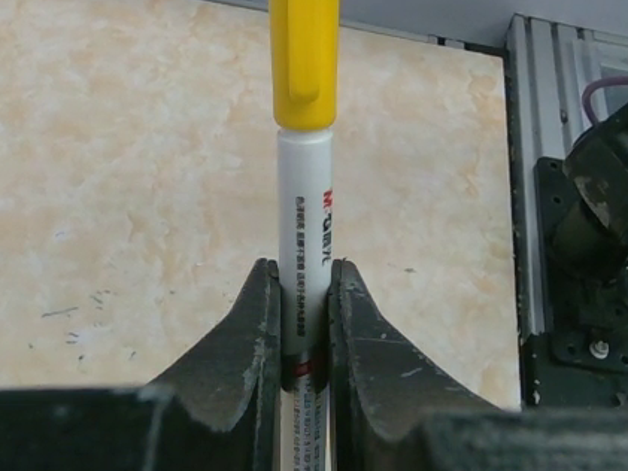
Of the white pen located at <308, 203> and pixel <73, 67>, the shallower in depth is the white pen located at <308, 203>.
Of pixel <193, 200> and pixel <284, 368>, the shallower in depth is pixel <284, 368>.
Of pixel <282, 255> and pixel <172, 35>, the shallower in depth is pixel <282, 255>.
The distance separating pixel <173, 245> and the white pen located at <308, 203> is roughly 39.6 centimeters.
The camera is separated from pixel <173, 245> by 49.7 centimeters.
